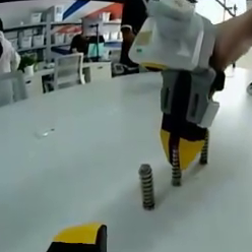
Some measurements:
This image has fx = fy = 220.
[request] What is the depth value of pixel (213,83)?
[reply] 21.7 cm.
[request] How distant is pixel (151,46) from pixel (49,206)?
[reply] 24.2 cm.
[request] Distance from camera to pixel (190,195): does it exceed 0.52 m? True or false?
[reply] False.
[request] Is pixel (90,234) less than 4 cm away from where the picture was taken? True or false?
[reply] False.
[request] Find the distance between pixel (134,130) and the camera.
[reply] 50.4 cm.
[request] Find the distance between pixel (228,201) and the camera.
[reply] 23.6 cm.
